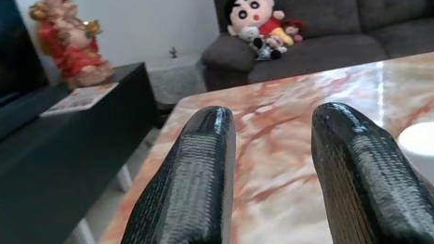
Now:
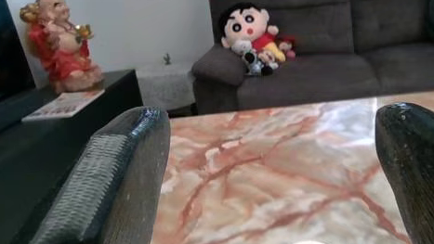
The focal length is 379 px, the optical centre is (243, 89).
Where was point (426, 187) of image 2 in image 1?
on the gripper
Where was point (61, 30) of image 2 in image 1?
[71, 26]
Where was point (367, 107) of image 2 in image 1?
[392, 66]
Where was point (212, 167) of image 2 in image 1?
[252, 129]
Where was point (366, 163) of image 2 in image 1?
[406, 111]
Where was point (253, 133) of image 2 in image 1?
[285, 97]
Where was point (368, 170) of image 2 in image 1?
[409, 116]
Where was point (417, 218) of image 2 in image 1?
on the gripper
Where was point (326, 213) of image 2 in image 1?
hidden
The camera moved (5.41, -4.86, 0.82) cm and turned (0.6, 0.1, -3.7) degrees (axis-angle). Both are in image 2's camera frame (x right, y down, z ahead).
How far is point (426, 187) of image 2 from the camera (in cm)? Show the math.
Same point in image 1: it moves with the camera, so can't triangulate
Depth ≈ 7.5 cm
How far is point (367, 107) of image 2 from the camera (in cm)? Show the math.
Same point in image 1: (392, 66)
Lens distortion: small
With the camera's turn undone = (392, 66) rotated by (-0.6, -0.1, 3.7) degrees = (392, 80)
Parallax in y = 80 − 107 = -27 px
Pixels from centre = 80 − 89 = -9 px
Depth = (focal length × move down − pixels from centre × move ahead) / parallax = (379 × (-4.86) − (-9) × 0.82) / (-27) = (-1841.94 − (-7.38)) / (-27) = -1834.56 / (-27) = 67.9 cm
